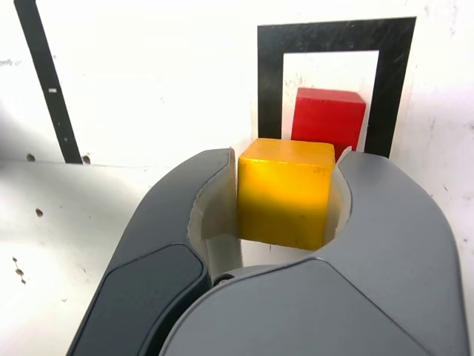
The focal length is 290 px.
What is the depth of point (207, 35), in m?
0.20
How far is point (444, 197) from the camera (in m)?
0.22
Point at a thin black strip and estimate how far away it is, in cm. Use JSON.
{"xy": [33, 20], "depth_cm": 22.7}
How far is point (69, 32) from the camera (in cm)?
22.5
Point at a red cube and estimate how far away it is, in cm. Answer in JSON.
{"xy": [328, 116], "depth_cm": 17.0}
